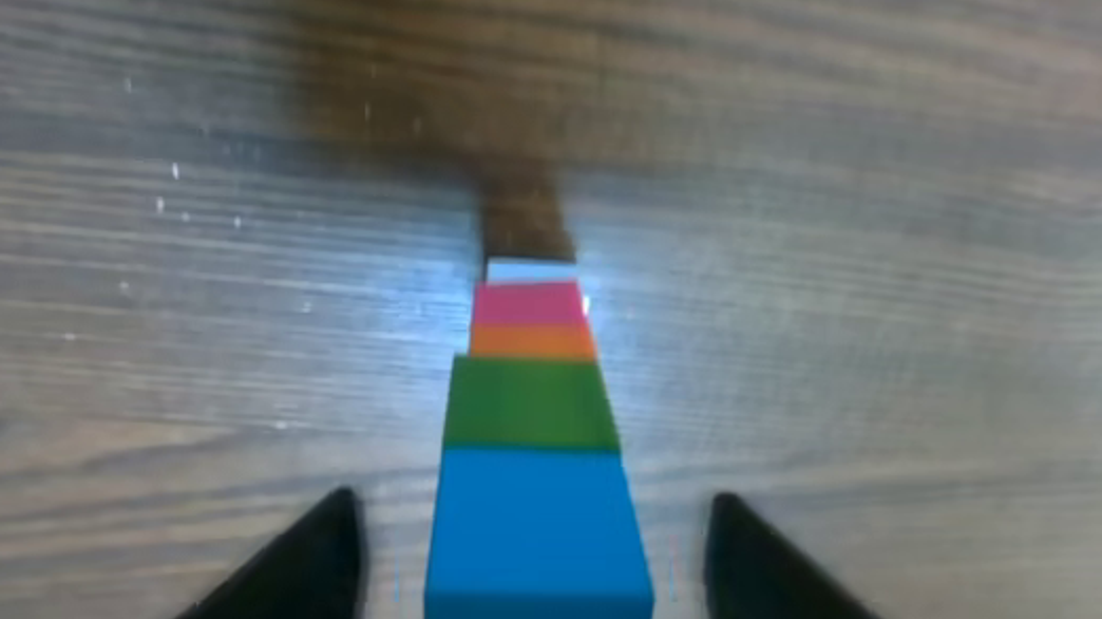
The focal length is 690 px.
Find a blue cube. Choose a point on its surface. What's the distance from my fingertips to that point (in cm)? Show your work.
Where the fingertips would meet: at (532, 526), depth ≈ 9.9 cm
Blue cube: at (541, 601), depth ≈ 7.6 cm
Ahead = object depth − fingertip depth = 7.6 − 9.9 = -2.3 cm
Right of the fingertips ≈ 0.1 cm
Down from the fingertips ≈ 0.1 cm
Distance = √(ahead² + right² + down²) = √((-2.3)² + 0.1² + 0.1²) = 2.3 cm
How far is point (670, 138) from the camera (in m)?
0.186
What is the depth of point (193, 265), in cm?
19.4
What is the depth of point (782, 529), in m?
0.240
